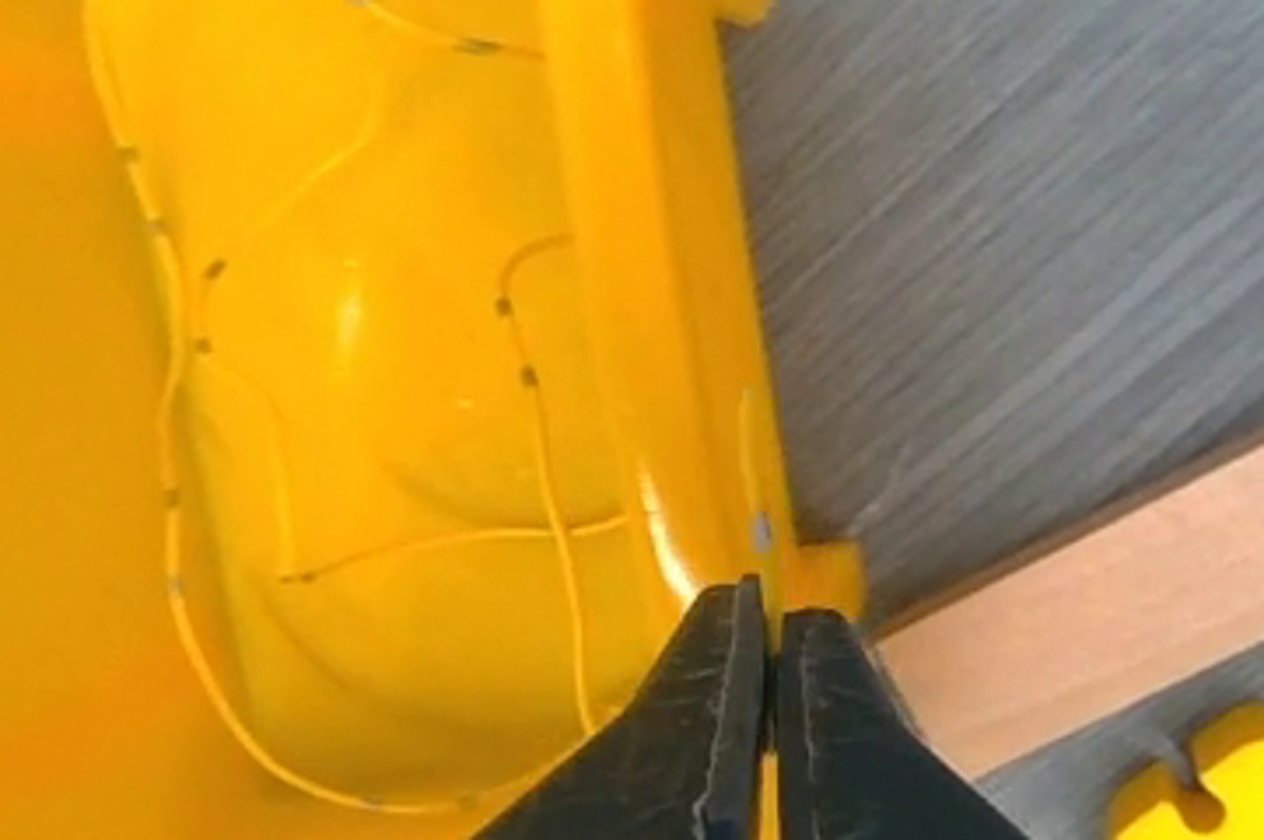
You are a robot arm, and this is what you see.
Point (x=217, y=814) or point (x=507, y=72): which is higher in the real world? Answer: point (x=217, y=814)
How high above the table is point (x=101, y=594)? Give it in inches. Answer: 1.3
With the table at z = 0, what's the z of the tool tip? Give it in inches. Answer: 3.4
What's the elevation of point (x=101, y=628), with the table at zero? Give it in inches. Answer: 1.4
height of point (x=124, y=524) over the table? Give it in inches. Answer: 1.0
